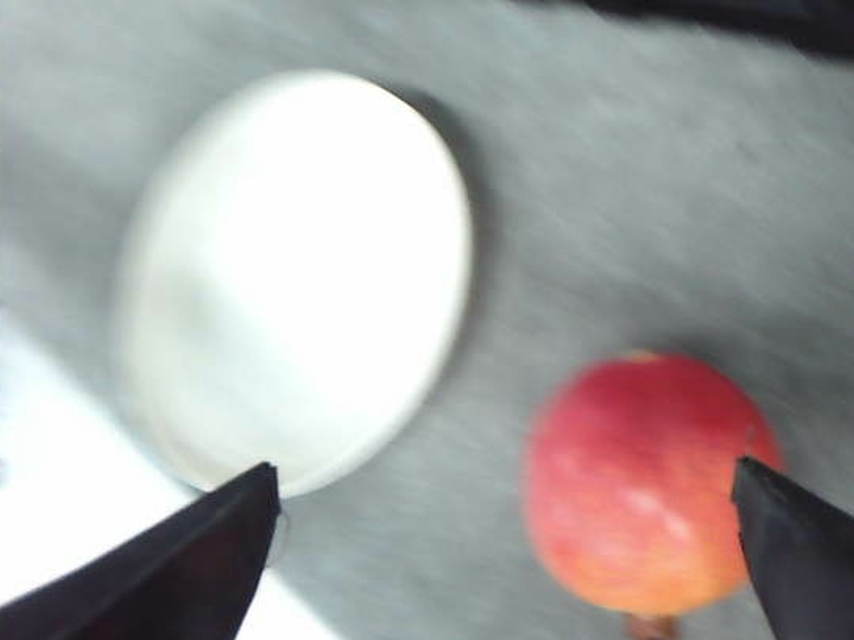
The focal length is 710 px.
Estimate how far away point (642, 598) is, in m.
0.20
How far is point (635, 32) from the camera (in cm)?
30.6
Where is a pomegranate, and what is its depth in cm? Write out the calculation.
Location: (638, 442)
Edges: (558, 394), (744, 580)
Apparent span = √((744 − 558)² + (580 − 394)²) = 263 px
Physical span ≈ 7.6 cm
Distance from the camera = focal length × physical span ÷ apparent span = 710 × 7.6 ÷ 263 = 20.5 cm
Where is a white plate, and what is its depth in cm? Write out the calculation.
Location: (298, 260)
Edges: (281, 490), (306, 73)
Apparent span = √((306 − 281)² + (490 − 73)²) = 418 px
Physical span ≈ 20.2 cm
Distance from the camera = focal length × physical span ÷ apparent span = 710 × 20.2 ÷ 418 = 34.3 cm
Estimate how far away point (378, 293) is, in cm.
33.4
